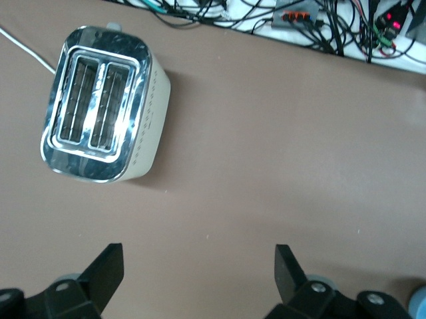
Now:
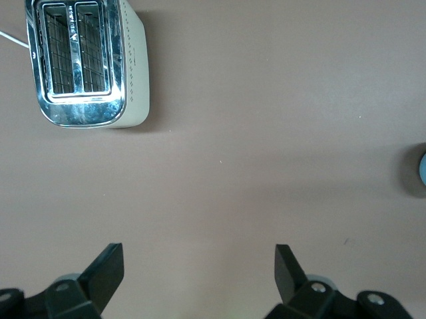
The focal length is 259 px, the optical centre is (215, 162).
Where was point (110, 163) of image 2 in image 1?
[96, 206]
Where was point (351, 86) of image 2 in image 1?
[357, 197]
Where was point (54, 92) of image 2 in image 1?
[60, 137]
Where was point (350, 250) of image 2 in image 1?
out of view
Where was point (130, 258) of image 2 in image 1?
hidden
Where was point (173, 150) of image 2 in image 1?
[163, 211]
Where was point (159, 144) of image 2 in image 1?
[151, 201]
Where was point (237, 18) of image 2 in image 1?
[262, 103]
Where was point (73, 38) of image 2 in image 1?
[95, 93]
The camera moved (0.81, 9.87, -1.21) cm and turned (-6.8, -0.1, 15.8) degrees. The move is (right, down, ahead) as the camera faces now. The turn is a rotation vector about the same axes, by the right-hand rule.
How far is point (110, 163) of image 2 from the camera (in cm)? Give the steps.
Match in image 1: (96, 206)
Lens distortion: small
Without the rotation = (96, 206) rotated by (6.8, 0.1, -15.8) degrees = (111, 205)
Disparity in y = 205 − 163 = 42 px
Pixels from centre = 205 − 162 = 43 px
Depth = (focal length × move down − pixels from centre × move ahead) ÷ disparity = (259 × 9.87 − 43 × (-1.21)) ÷ 42 = (2556.33 − (-52.03)) ÷ 42 = 2608.36 ÷ 42 = 62.1 cm
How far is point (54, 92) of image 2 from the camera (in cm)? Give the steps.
Match in image 1: (60, 137)
Lens distortion: small
Without the rotation = (60, 137) rotated by (6.8, 0.1, -15.8) degrees = (54, 150)
Disparity in y = 150 − 92 = 58 px
Pixels from centre = 150 − 162 = -12 px
Depth = (focal length × move down − pixels from centre × move ahead) ÷ disparity = (259 × 9.87 − (-12) × (-1.21)) ÷ 58 = (2556.33 − 14.52) ÷ 58 = 2541.81 ÷ 58 = 43.8 cm
